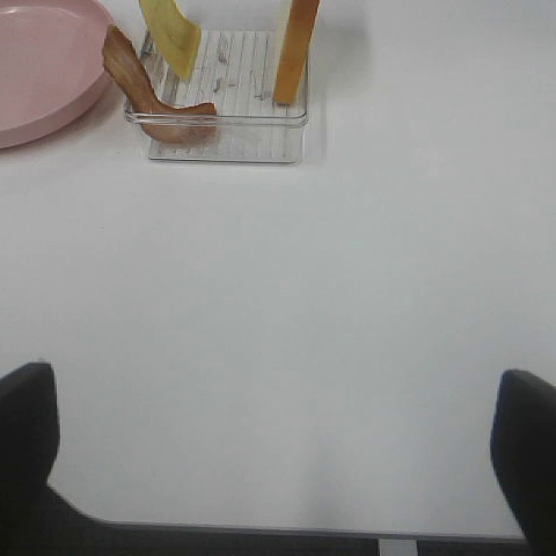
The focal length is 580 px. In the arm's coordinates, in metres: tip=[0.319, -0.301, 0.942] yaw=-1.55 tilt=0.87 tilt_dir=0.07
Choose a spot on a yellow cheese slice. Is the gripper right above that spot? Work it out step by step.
Yellow cheese slice: pixel (176, 35)
Where the gripper would land: (293, 512)
Offset right in the picture ~ -0.095 m
Offset up in the picture ~ 0.377 m
Picture right, in the arm's axes = (cos(yaw), sin(yaw)) = (cos(-1.55), sin(-1.55)) = (0.021, -1.000)
Picture up, in the arm's axes = (-sin(yaw), cos(yaw)) = (1.000, 0.021)
Move = offset right * picture right + offset up * picture up = -0.095 * (0.021, -1.000) + 0.377 * (1.000, 0.021) = (0.375, 0.103) m
New position = tip + move = (0.319, -0.301) + (0.375, 0.103) = (0.694, -0.198) m
Distance to move = sqrt(0.375**2 + 0.103**2) = 0.389 m
Lined up (within 0.02 m)? 0.389 >= 0.02, so no
